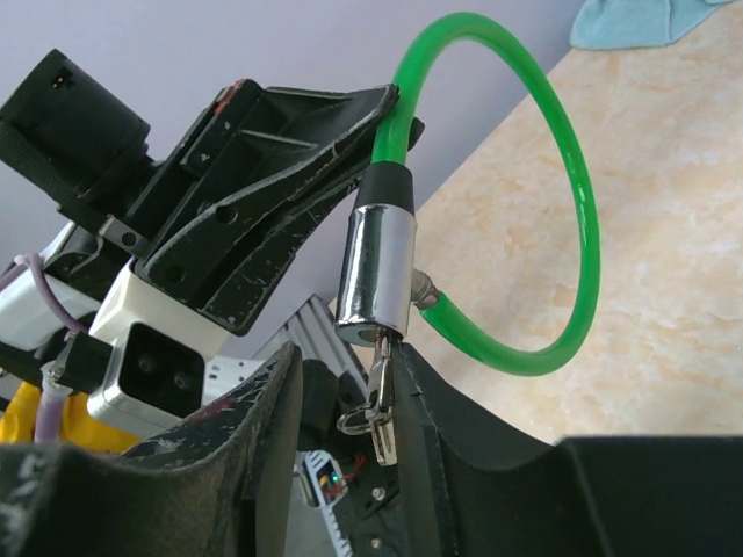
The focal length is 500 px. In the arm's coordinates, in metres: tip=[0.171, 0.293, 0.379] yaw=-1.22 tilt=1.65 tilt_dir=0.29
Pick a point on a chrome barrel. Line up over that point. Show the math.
Chrome barrel: at (380, 272)
Going straight down, the gripper lands at: (348, 351)
Offset right in the picture ≈ 0.020 m
Offset up in the picture ≈ 0.013 m
Picture right, in the arm's axes = (cos(yaw), sin(yaw)) = (cos(-1.22), sin(-1.22)) = (0.344, -0.939)
Picture up, in the arm's axes = (-sin(yaw), cos(yaw)) = (0.939, 0.344)
Move = offset right × picture right + offset up × picture up = 0.020 × (0.344, -0.939) + 0.013 × (0.939, 0.344) = (0.019, -0.014) m
Target = tip + move = (0.171, 0.293) + (0.019, -0.014) = (0.190, 0.279) m
Distance to move = √(0.019² + (-0.014)²) = 0.024 m
Already lined up (within 0.02 m)? 0.024 ≥ 0.02, so no
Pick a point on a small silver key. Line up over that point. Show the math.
Small silver key: at (381, 400)
Going straight down, the gripper lands at: (348, 351)
Offset right in the picture ≈ 0.007 m
Offset up in the picture ≈ -0.018 m
Picture right, in the arm's axes = (cos(yaw), sin(yaw)) = (cos(-1.22), sin(-1.22)) = (0.344, -0.939)
Picture up, in the arm's axes = (-sin(yaw), cos(yaw)) = (0.939, 0.344)
Move = offset right × picture right + offset up × picture up = 0.007 × (0.344, -0.939) + (-0.018) × (0.939, 0.344) = (-0.014, -0.013) m
Target = tip + move = (0.171, 0.293) + (-0.014, -0.013) = (0.157, 0.280) m
Distance to move = √((-0.014)² + (-0.013)²) = 0.019 m
Already lined up (within 0.02 m)? 0.019 < 0.02, so yes
